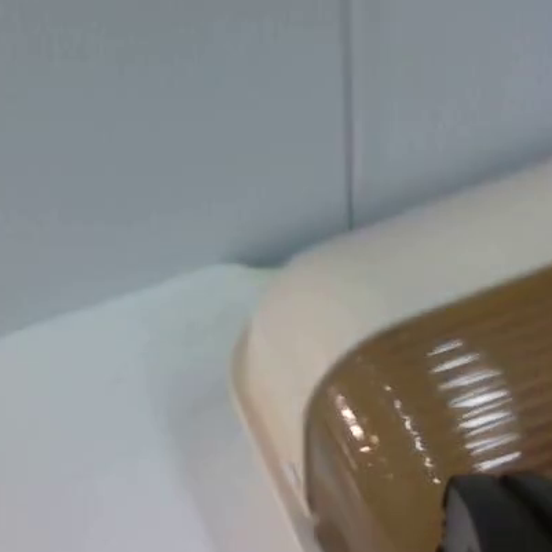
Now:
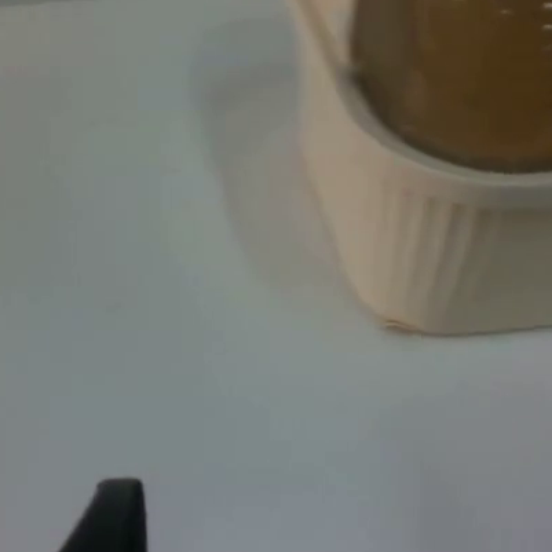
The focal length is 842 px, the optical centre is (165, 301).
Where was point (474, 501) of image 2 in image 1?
out of view
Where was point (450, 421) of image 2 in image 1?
out of view
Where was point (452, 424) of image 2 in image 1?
out of view
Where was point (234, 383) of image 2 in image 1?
out of view
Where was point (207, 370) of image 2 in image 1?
out of view
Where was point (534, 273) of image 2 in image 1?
out of view
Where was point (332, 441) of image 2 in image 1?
out of view
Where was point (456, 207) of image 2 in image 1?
out of view
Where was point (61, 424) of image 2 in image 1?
out of view
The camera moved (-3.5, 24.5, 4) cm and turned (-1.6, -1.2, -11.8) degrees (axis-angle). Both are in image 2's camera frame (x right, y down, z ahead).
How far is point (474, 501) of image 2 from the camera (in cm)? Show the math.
In image 1: out of view, so can't triangulate
Depth ≈ 42.5 cm
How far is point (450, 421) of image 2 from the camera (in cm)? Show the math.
In image 1: out of view, so can't triangulate
Depth ≈ 45.6 cm
